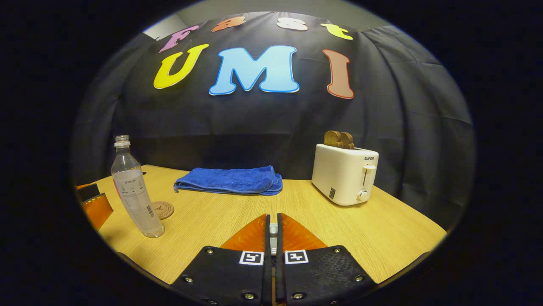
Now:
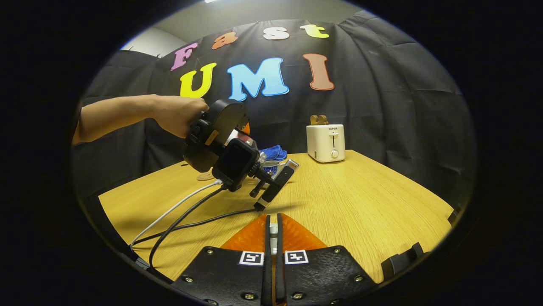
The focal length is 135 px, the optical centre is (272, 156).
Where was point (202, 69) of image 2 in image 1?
[189, 50]
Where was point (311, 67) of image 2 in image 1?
[331, 66]
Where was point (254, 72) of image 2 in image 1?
[255, 58]
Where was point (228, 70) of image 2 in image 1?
[220, 53]
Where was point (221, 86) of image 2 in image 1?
[204, 72]
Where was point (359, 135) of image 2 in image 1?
hidden
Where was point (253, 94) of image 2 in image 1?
[247, 87]
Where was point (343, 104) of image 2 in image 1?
[362, 121]
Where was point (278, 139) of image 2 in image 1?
[270, 157]
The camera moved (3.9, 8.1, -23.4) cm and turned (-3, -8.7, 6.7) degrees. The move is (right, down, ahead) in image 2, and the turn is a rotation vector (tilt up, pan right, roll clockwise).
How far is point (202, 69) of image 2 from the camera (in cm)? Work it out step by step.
Same point in image 1: (189, 50)
Lens distortion: too large to triangulate
Depth by eye ≈ 63.7 cm
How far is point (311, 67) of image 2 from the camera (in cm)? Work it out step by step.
Same point in image 1: (331, 66)
Lens distortion: too large to triangulate
Depth by eye ≈ 60.7 cm
